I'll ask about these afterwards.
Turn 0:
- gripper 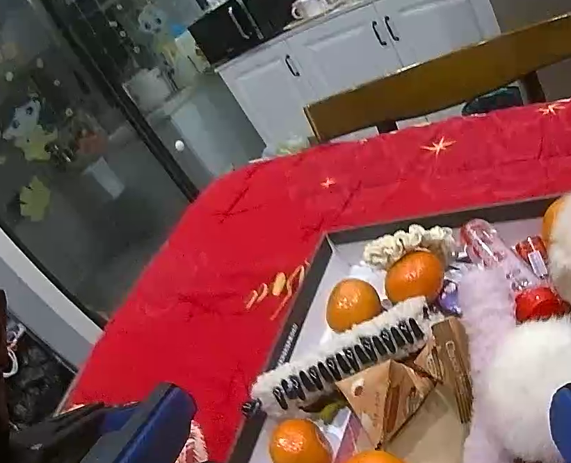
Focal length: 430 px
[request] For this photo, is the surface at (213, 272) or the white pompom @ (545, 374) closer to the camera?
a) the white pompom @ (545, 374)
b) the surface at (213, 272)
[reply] a) the white pompom @ (545, 374)
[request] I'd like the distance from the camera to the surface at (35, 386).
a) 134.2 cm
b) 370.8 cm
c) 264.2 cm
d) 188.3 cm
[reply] a) 134.2 cm
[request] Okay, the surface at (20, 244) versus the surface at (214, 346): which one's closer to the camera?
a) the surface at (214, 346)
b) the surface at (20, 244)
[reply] a) the surface at (214, 346)
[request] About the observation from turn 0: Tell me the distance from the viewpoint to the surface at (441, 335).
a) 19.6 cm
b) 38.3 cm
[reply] a) 19.6 cm
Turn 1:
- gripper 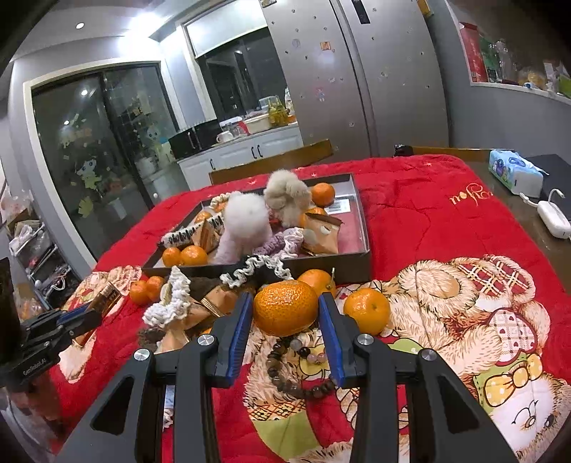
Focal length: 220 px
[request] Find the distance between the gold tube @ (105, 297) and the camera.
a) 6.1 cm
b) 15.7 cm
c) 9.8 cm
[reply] b) 15.7 cm
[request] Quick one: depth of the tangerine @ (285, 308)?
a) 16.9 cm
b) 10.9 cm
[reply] b) 10.9 cm
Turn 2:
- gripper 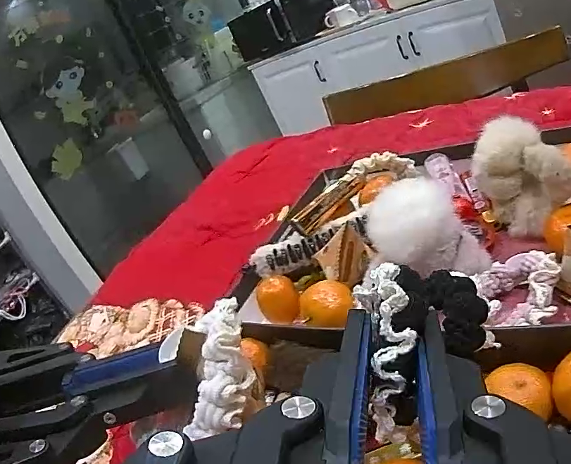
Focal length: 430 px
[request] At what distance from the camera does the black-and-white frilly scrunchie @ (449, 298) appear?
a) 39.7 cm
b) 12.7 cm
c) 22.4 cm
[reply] b) 12.7 cm
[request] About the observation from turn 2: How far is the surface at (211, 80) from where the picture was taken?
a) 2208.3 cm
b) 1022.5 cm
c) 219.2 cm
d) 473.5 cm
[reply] c) 219.2 cm
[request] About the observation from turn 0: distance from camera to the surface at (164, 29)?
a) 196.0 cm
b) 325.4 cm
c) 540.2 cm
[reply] a) 196.0 cm
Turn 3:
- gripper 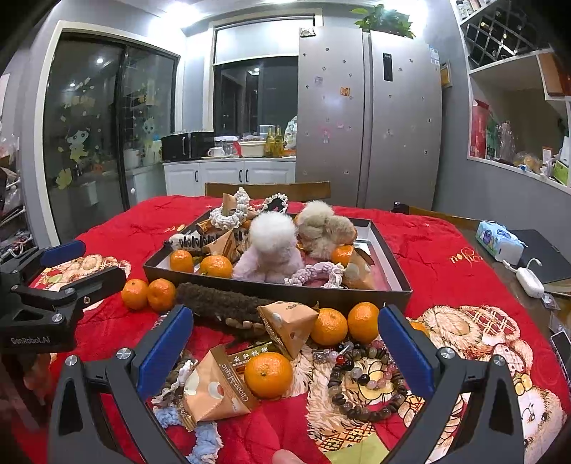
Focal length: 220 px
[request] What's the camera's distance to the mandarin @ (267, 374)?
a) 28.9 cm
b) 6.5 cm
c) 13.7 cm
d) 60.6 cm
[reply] c) 13.7 cm
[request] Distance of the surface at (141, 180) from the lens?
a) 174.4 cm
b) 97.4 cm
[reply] a) 174.4 cm
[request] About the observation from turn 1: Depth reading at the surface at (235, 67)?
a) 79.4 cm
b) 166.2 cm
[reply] b) 166.2 cm
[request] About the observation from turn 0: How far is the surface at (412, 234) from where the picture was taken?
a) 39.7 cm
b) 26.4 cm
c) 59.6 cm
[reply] b) 26.4 cm
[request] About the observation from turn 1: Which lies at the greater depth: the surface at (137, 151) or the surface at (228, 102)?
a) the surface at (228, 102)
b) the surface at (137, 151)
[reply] a) the surface at (228, 102)
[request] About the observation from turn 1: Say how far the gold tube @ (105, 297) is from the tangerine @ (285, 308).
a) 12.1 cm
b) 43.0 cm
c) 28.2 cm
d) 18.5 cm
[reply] d) 18.5 cm
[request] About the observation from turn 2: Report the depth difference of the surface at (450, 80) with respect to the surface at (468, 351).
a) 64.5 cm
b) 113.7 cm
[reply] a) 64.5 cm
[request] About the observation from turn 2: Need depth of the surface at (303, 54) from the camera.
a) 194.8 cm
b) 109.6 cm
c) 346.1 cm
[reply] a) 194.8 cm
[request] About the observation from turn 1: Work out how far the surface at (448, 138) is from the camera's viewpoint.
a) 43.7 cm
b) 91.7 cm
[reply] b) 91.7 cm
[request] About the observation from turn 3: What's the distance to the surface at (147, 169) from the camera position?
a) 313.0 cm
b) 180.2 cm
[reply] b) 180.2 cm
